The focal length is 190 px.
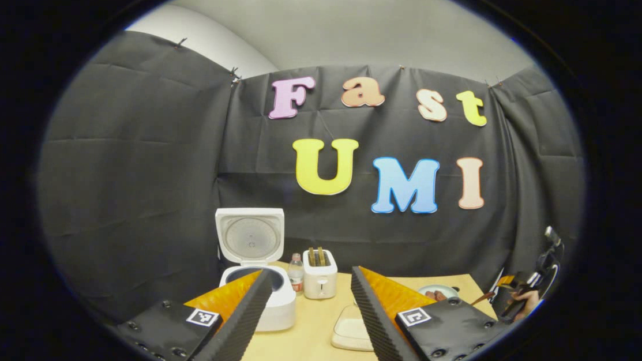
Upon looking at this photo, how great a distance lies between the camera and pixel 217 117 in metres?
1.070

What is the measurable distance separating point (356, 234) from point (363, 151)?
1.655 feet

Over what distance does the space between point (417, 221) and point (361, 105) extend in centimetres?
79.3

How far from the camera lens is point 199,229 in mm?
889

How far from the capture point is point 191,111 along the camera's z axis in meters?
0.856

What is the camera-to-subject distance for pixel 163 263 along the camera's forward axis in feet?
1.963

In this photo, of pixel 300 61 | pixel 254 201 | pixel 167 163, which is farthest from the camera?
pixel 300 61

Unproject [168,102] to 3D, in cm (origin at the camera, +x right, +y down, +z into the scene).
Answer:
(-84.3, -51.7, 67.4)

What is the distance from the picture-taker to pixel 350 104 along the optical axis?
988mm

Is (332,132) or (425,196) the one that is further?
(332,132)

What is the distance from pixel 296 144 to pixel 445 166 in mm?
844

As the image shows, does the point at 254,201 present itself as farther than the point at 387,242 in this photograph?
Yes

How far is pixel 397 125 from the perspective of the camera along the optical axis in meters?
0.904

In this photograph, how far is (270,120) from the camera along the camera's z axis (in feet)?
3.608

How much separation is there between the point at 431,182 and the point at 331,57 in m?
2.570

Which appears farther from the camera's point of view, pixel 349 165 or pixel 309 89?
pixel 309 89

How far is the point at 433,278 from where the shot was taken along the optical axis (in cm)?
72.2

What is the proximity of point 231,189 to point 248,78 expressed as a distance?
102.8cm

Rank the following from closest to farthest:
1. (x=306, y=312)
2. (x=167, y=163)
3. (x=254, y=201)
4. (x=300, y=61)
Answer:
(x=306, y=312) < (x=167, y=163) < (x=254, y=201) < (x=300, y=61)

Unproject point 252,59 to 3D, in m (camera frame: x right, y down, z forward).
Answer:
(-0.949, -2.008, 1.972)

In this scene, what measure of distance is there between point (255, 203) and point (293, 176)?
303 millimetres

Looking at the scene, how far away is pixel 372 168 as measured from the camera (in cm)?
93.4

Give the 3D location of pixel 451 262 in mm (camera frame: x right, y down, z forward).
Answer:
(789, 533, 784)
